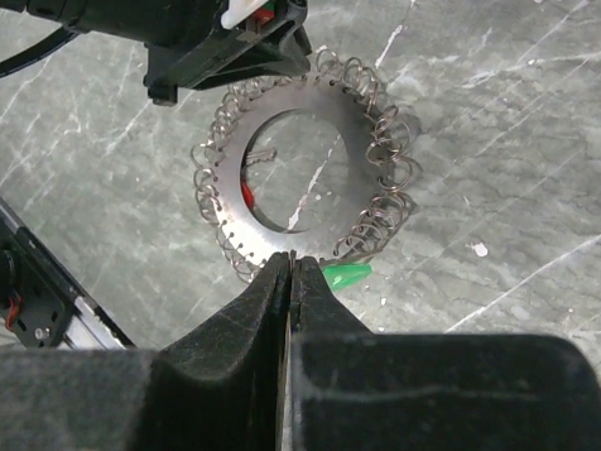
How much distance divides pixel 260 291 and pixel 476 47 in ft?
0.782

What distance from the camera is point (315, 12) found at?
1.119 feet

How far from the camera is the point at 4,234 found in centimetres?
50.9

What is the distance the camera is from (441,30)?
29.7 cm

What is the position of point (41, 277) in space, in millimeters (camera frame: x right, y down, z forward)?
(-245, 49, 475)

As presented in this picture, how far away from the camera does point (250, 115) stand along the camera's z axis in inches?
14.45

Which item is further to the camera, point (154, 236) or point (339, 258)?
point (154, 236)

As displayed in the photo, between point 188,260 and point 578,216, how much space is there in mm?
275

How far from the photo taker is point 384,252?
0.315 meters

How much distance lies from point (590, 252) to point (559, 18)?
0.129m

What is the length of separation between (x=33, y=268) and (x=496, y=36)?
0.447 meters

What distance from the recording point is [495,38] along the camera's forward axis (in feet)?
0.922

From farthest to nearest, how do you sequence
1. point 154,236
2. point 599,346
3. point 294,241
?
point 154,236, point 294,241, point 599,346

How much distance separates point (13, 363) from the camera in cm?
3.8

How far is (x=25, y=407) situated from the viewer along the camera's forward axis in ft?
0.120

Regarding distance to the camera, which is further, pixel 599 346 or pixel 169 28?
pixel 599 346

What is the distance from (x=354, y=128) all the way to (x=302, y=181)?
5.2 cm

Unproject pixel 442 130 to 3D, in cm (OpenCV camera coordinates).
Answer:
(8.6, -5.7, 29.6)

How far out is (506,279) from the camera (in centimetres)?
27.8

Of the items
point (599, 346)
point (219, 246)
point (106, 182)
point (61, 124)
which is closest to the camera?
point (599, 346)

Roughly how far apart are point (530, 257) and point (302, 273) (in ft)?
0.621

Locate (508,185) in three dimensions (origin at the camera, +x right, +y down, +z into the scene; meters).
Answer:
(0.118, -0.023, 0.278)

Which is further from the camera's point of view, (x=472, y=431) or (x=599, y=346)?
(x=599, y=346)
